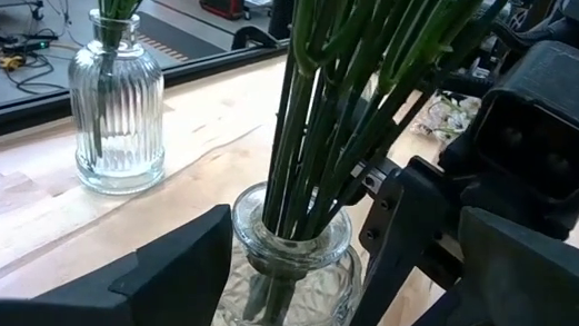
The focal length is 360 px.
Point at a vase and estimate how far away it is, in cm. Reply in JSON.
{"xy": [130, 144], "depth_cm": 27.1}
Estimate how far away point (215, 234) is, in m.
0.09
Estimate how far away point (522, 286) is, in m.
0.08
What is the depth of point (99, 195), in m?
0.24
